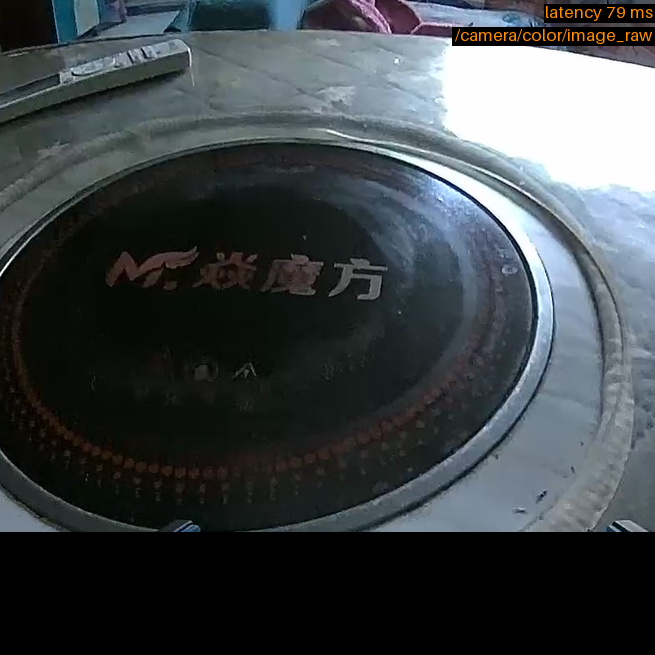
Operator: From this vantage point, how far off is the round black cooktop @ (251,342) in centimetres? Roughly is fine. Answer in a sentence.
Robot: The distance between the lens and the round black cooktop @ (251,342) is 21 centimetres.
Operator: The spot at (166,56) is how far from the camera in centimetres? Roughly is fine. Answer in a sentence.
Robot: The spot at (166,56) has a depth from the camera of 42 centimetres.
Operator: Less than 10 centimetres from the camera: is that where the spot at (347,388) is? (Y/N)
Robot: N
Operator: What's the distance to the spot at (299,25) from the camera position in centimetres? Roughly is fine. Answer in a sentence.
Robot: In camera coordinates, the spot at (299,25) has a depth of 134 centimetres.
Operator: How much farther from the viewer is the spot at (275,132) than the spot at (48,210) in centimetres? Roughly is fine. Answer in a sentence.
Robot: The spot at (275,132) sits deeper in the scene than the spot at (48,210), by 5 centimetres.
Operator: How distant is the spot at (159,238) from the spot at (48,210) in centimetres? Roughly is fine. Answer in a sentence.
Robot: A string stretched from the spot at (48,210) to the spot at (159,238) would measure 7 centimetres.
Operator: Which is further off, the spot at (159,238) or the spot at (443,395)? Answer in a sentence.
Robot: Comparing the spot at (159,238) with the spot at (443,395), the object at greater depth is the spot at (159,238).
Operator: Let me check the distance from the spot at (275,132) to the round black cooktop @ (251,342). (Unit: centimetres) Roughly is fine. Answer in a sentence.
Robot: The actual distance between the spot at (275,132) and the round black cooktop @ (251,342) is close to 17 centimetres.
